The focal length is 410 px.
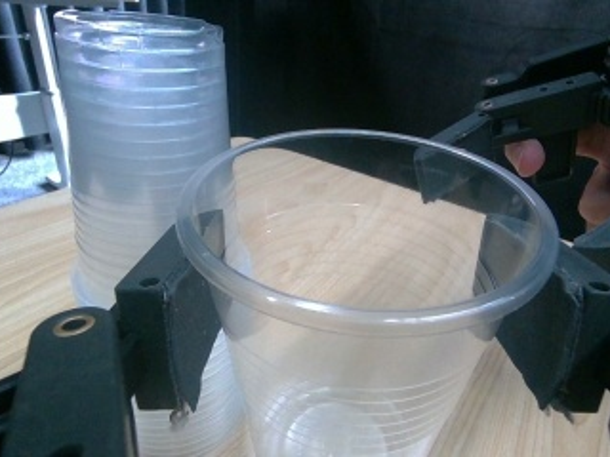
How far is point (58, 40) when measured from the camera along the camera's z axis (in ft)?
0.399

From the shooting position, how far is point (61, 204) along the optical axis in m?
0.396

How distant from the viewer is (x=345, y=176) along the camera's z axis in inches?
4.67

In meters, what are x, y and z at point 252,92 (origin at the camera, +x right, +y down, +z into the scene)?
(-0.184, -0.482, 1.460)

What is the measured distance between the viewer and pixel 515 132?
0.178 meters

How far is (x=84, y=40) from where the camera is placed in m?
0.118

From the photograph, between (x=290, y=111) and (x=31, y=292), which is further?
(x=290, y=111)

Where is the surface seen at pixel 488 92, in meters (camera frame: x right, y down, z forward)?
(0.088, -0.065, 0.194)

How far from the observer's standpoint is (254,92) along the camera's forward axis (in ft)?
4.803

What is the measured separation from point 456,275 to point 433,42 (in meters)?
1.203

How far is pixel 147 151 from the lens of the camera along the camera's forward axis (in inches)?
5.10

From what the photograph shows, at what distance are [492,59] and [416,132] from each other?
27.4cm

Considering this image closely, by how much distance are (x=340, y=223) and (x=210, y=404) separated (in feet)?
0.368

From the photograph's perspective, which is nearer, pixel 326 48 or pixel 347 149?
pixel 347 149

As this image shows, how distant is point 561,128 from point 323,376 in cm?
17.0

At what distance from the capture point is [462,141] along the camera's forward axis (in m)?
0.171

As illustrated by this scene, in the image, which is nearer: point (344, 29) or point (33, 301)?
point (33, 301)

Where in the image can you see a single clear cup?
(359, 315)
